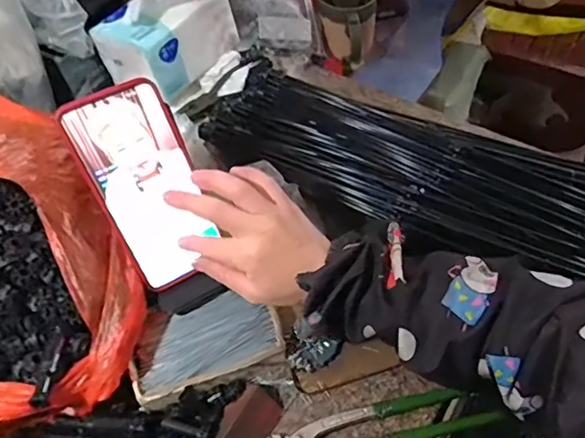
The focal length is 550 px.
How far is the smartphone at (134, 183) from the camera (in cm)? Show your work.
Opposite edges: (94, 93), (188, 278)
True size across the line of sight ≈ 16.7 cm
Size in pixels = √((188 - 94)² + (278 - 93)²) = 208 px
Depth = focal length × true size / size in pixels = 550 × 16.7 / 208 = 44.2 cm
